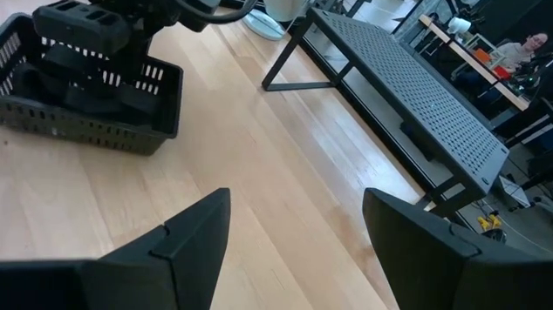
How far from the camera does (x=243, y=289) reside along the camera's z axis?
26.6cm

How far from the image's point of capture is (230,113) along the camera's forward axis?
1.338 ft

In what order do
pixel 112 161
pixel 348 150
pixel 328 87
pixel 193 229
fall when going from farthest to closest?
pixel 328 87 > pixel 348 150 > pixel 112 161 > pixel 193 229

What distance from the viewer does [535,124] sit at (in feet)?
9.252

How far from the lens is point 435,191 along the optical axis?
1.770 ft

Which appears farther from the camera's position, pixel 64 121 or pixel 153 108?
pixel 153 108

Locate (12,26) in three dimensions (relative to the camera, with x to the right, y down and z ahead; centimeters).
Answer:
(-23.2, -11.3, 24.5)

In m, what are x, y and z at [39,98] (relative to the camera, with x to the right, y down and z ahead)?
(-0.215, -0.051, 0.252)

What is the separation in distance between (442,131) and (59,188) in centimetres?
40.7

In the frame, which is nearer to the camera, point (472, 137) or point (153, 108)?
point (153, 108)

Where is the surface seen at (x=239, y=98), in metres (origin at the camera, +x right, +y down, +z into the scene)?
(-0.058, -0.087, 0.438)

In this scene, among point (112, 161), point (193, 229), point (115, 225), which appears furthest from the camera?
point (112, 161)

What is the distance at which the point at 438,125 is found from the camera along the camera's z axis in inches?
13.84

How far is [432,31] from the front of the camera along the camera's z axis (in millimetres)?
2787

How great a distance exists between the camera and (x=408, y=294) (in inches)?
3.13

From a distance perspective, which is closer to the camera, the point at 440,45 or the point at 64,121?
the point at 64,121

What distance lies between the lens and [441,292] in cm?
6.7

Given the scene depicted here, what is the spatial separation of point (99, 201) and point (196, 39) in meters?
0.333

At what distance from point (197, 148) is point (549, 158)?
4.239 meters

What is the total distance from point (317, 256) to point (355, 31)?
0.328 meters

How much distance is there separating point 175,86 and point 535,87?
3.440 m

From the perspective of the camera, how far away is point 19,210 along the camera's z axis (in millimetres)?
215

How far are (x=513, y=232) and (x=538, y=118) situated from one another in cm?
114.7
